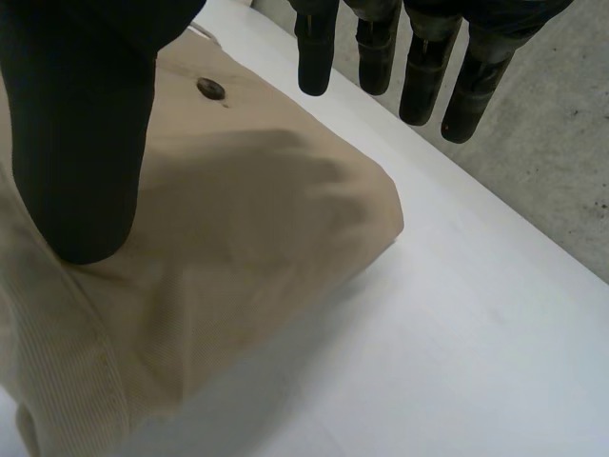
10 centimeters: is the spot at pixel (463, 327) farther than that from the camera?
yes

50 centimeters: is the spot at pixel (567, 349) farther than that from the camera?
no

8.6 centimeters: is the spot at pixel (363, 408) farther than that from the camera?
yes

40 centimeters: is the spot at pixel (470, 432) farther than that from the camera?
no

